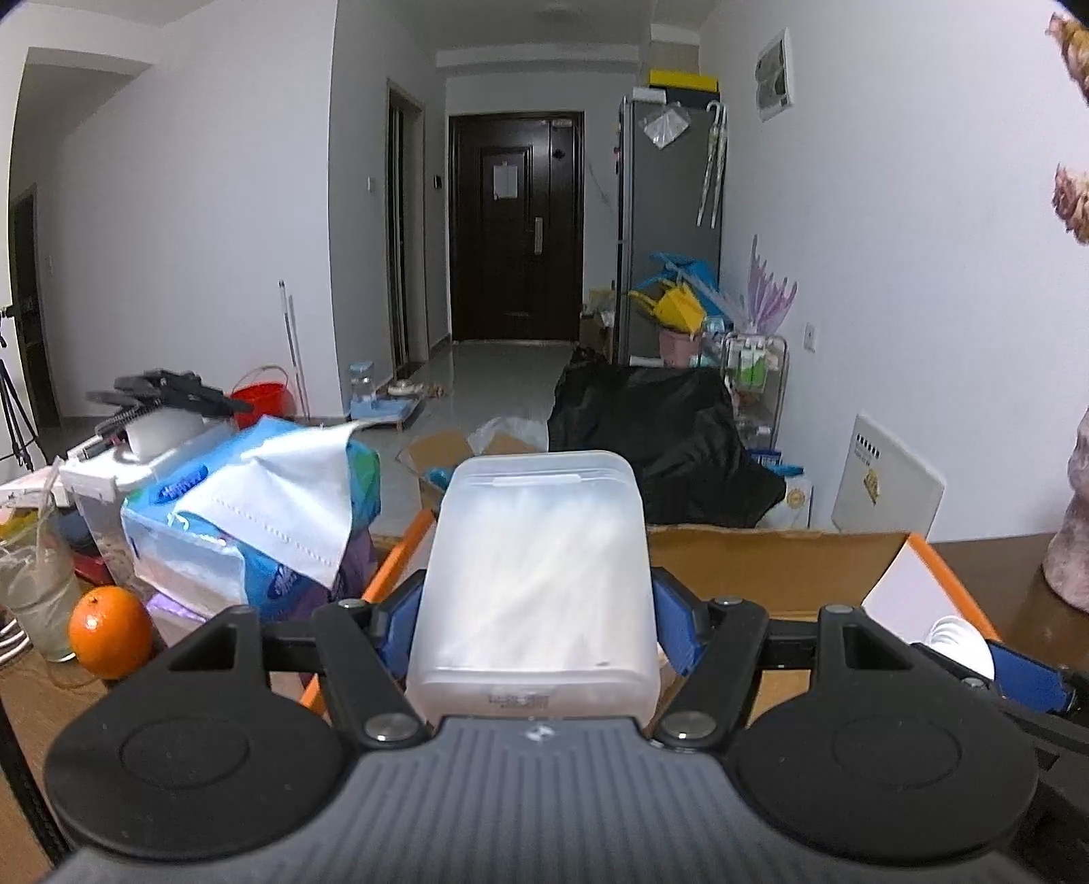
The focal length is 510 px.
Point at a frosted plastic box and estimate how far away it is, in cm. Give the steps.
Pixel: (537, 577)
Opposite edges: (423, 587), (651, 587)
Apparent size = 651 − 423 = 228 px
Actual size ≈ 5.6 cm
Depth = focal length × actual size ÷ apparent size = 510 × 5.6 ÷ 228 = 12.5 cm
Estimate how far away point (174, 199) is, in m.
1.987
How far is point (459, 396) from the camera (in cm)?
306.6
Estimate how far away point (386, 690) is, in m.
0.069
